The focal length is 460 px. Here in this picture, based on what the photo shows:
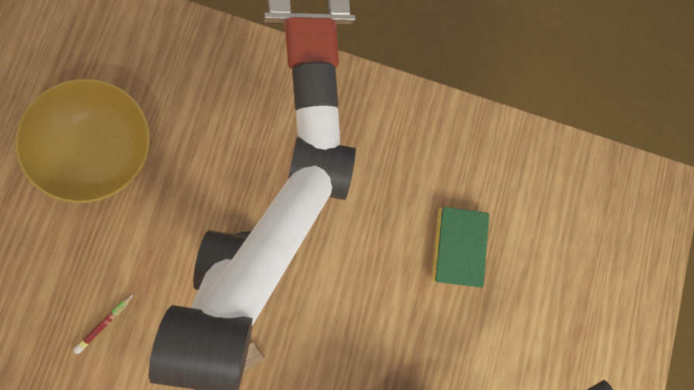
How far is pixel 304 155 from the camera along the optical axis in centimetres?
51.4

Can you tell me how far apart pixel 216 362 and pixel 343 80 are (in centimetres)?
47.4

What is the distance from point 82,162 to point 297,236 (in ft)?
1.250

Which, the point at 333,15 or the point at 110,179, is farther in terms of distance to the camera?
the point at 110,179

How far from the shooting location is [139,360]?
627 mm

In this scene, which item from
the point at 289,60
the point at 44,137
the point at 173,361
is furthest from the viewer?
the point at 44,137

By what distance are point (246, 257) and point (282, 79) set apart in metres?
0.356

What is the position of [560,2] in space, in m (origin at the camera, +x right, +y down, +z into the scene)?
(0.728, -0.657, 1.556)

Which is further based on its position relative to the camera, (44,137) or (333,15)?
(44,137)

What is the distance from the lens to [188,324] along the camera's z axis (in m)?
0.374

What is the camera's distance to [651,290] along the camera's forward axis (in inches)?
28.45

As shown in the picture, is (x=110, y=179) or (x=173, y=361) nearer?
(x=173, y=361)

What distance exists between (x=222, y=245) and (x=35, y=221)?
0.346m

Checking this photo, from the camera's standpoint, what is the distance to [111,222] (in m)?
0.644

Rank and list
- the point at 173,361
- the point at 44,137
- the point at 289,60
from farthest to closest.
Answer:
the point at 44,137 > the point at 289,60 > the point at 173,361

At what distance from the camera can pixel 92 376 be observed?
618mm

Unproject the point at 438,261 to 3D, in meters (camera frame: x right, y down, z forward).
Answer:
(0.133, 0.097, 0.666)

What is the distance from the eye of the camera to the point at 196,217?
658mm

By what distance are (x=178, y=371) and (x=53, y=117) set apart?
1.491 ft

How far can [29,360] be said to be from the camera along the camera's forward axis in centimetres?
61.2

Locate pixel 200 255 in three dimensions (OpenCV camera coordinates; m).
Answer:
(-0.148, 0.061, 0.461)

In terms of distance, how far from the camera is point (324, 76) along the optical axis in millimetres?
522

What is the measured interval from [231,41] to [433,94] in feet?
1.060
